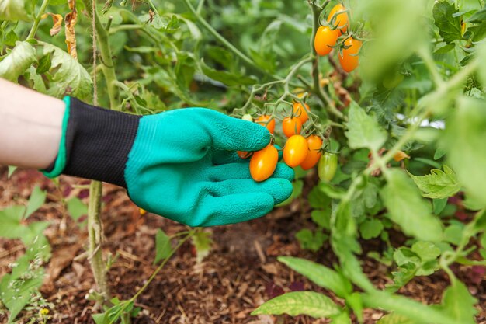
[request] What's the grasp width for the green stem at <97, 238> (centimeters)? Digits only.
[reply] 1.4
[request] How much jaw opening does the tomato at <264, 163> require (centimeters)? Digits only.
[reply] 2.6
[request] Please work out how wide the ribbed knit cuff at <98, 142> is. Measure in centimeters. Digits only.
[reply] 7.1
